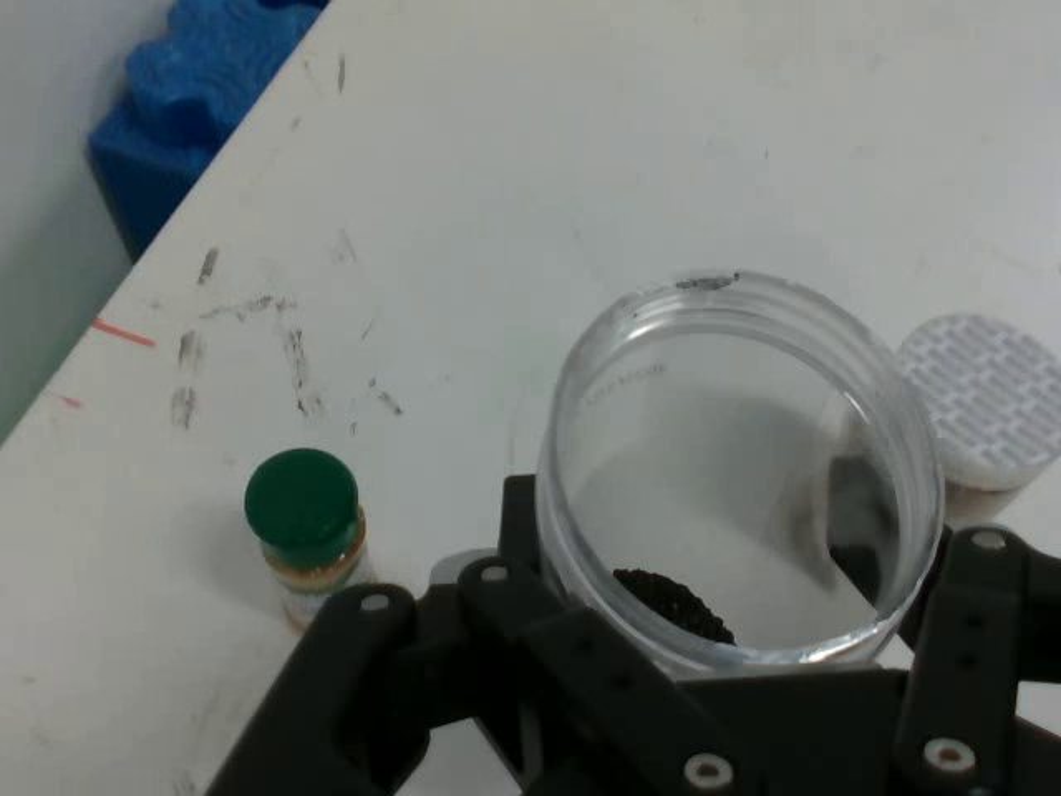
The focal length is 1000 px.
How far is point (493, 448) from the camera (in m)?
0.458
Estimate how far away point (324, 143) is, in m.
0.550
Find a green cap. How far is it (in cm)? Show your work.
Position in the image: (300, 501)
Edge pixels: (300, 450), (300, 567)
Size in the image = 567 - 450 = 117 px
Actual size ≈ 3.9 cm
Depth = focal length * actual size / size in the image = 1000 * 3.9 / 117 = 33.3 cm
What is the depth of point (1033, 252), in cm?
54.3
